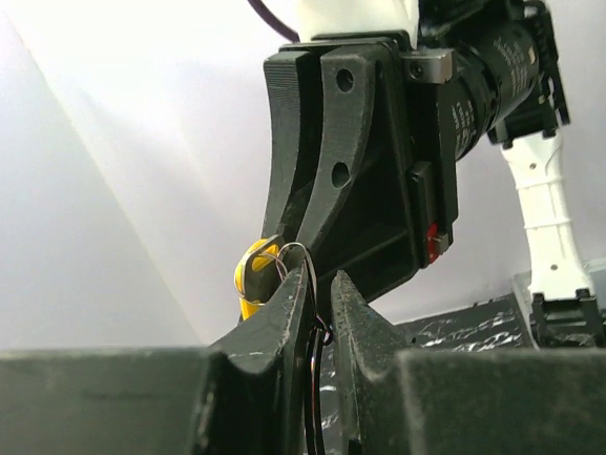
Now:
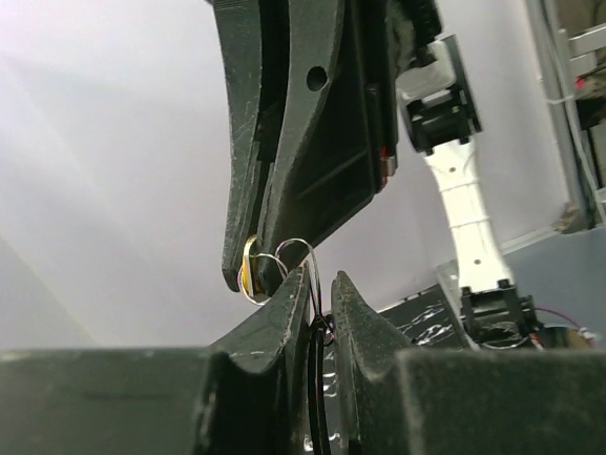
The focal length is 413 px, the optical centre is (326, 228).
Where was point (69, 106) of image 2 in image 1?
[183, 85]
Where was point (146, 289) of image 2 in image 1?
[228, 259]
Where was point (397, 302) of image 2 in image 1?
[465, 305]
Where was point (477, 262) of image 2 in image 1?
[554, 267]
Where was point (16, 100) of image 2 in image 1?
[142, 77]
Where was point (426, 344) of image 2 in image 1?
[488, 350]
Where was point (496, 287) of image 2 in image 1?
[574, 296]
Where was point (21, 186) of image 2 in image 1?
[137, 153]
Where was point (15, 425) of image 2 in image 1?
on the gripper
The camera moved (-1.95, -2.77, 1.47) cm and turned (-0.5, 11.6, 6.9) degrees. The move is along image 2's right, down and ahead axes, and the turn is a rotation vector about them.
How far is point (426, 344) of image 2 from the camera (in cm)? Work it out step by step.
Match in image 1: (488, 350)
Lens distortion: small
Without the rotation = (488, 350) rotated by (0.5, -11.6, -6.9) degrees = (410, 325)
Parallax in y = 325 − 344 = -19 px
Pixels from centre = 325 − 228 = 97 px
Depth = (focal length × move down − pixels from centre × move ahead) / parallax = (413 × (-2.77) − 97 × 1.47) / (-19) = (-1144.01 − 142.59) / (-19) = -1286.6 / (-19) = 67.7 cm
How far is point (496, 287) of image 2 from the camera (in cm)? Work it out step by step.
Match in image 1: (574, 296)
Lens distortion: small
Without the rotation = (574, 296) rotated by (0.5, -11.6, -6.9) degrees = (477, 263)
Parallax in y = 263 − 287 = -24 px
Pixels from centre = 263 − 228 = 35 px
Depth = (focal length × move down − pixels from centre × move ahead) / parallax = (413 × (-2.77) − 35 × 1.47) / (-24) = (-1144.01 − 51.45) / (-24) = -1195.46 / (-24) = 49.8 cm
